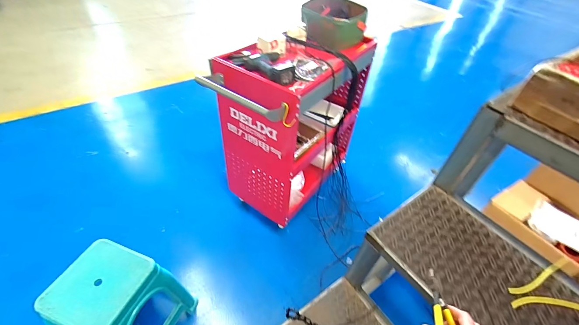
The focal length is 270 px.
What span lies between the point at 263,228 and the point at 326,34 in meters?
1.091

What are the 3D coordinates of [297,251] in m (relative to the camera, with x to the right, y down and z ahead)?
(0.043, 0.500, 1.524)

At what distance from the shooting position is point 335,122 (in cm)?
146.4

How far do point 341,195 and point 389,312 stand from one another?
2.168 ft

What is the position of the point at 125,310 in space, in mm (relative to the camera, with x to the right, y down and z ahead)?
(-527, 476, 877)

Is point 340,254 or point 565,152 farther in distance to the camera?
point 340,254

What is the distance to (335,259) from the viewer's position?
1466mm

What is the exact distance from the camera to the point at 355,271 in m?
0.857

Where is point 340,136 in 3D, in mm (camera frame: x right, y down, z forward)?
(327, -166, 1734)

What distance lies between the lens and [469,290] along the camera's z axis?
0.615 meters

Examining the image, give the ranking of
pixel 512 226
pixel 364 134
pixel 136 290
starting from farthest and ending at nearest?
pixel 364 134 > pixel 512 226 > pixel 136 290

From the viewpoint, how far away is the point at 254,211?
1650 mm

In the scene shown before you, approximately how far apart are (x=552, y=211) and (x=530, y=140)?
117.6 cm

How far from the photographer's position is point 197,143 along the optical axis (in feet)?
8.353

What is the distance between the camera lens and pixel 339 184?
1.657m

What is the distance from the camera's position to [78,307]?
860mm

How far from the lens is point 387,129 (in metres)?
2.305

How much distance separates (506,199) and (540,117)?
107.8 cm

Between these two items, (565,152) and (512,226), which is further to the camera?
(512,226)

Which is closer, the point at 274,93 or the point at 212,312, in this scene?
the point at 274,93

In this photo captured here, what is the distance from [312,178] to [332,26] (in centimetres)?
75.8

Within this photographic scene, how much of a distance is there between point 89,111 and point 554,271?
9.724 ft

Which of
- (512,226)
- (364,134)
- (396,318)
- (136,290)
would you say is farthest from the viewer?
(364,134)
